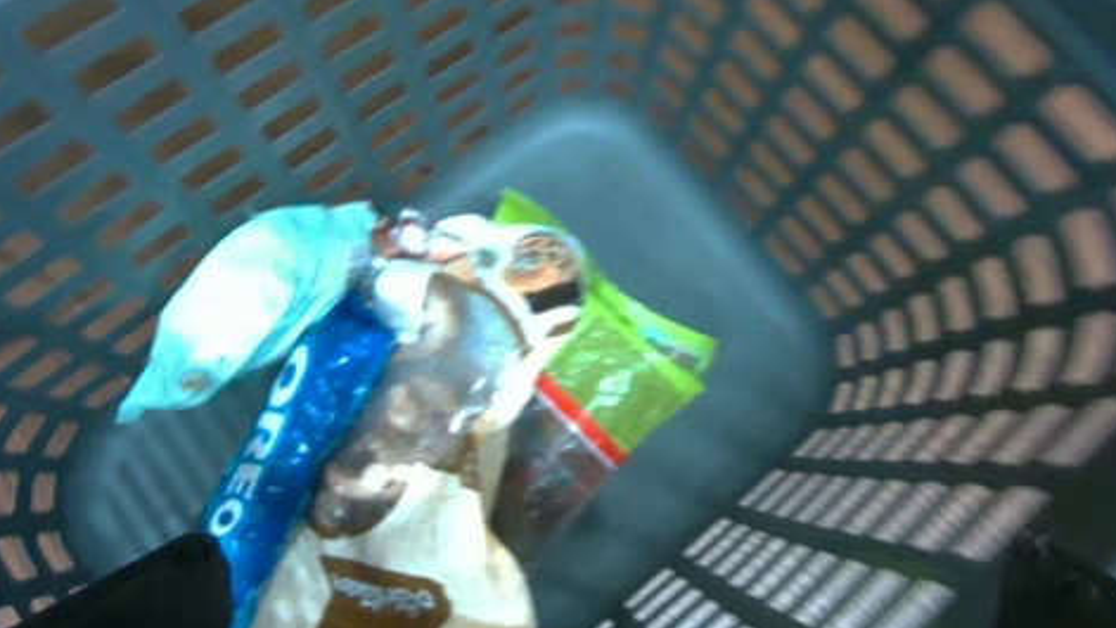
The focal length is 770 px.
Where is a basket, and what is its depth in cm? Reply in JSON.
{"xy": [918, 119], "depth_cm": 27.8}
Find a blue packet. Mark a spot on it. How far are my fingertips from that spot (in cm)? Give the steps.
Where the fingertips would meet: pixel (594, 580), depth: about 9.5 cm
Blue packet: pixel (340, 356), depth: about 34.6 cm
Ahead = object depth - fingertip depth = 34.6 - 9.5 = 25.1 cm
Right of the fingertips: about -11.7 cm
Down from the fingertips: about -1.2 cm
Total distance = sqrt(ahead^2 + right^2 + down^2) = sqrt(25.1^2 + (-11.7)^2 + (-1.2)^2) = 27.7 cm
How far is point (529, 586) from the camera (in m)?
0.378
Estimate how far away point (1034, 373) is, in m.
0.247
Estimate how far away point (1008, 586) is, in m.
0.091
